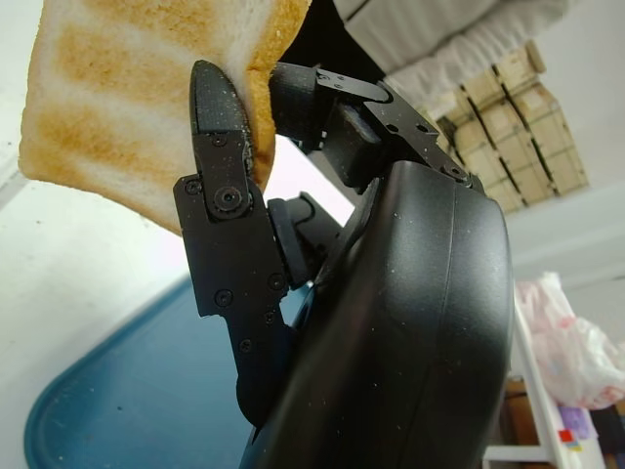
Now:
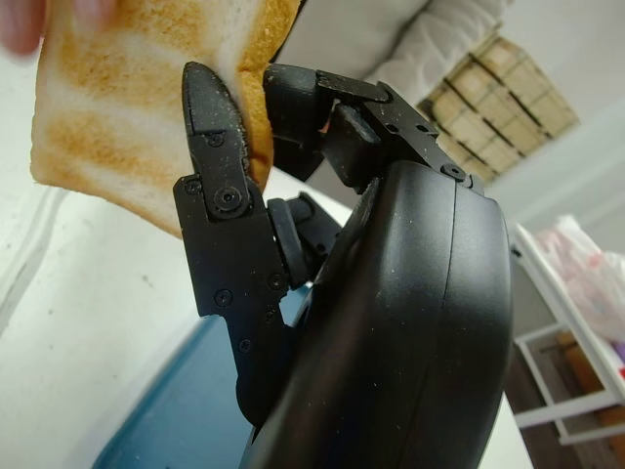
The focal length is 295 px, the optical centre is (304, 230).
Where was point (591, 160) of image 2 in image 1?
[588, 227]
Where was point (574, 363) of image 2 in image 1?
[517, 412]
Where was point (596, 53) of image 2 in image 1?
[624, 126]
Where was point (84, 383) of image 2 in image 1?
[56, 304]
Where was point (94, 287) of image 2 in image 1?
[88, 212]
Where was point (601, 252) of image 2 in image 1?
[573, 316]
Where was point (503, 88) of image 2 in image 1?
[527, 133]
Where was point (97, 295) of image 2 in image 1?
[89, 220]
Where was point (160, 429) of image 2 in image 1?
[122, 369]
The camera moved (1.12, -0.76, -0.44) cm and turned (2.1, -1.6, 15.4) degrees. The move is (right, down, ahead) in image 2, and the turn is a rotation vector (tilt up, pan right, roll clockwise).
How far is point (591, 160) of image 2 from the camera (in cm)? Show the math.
Match in image 1: (588, 227)
Lens distortion: too large to triangulate
Depth ~ 288.4 cm
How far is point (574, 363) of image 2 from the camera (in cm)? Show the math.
Match in image 1: (517, 412)
Lens distortion: too large to triangulate
Depth ~ 229.9 cm
